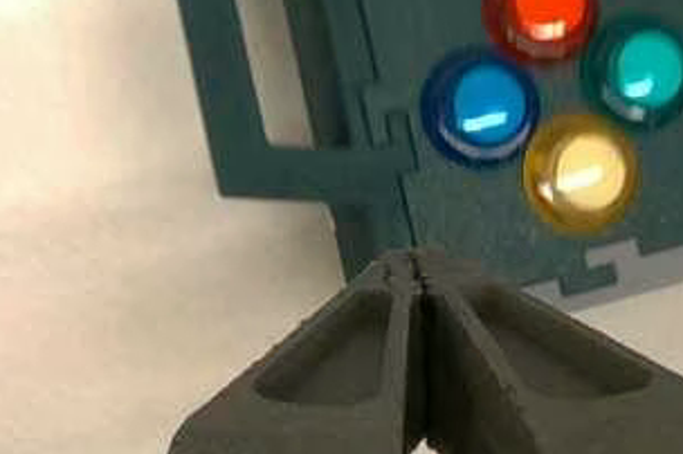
* **breadth of the yellow button at (578, 171):** 0.03 meters.
* **3D dist the red button at (542, 1) to the teal button at (639, 70):** 0.03 meters.
* **the yellow button at (578, 171) ↔ the blue button at (481, 106) distance:** 0.03 meters.
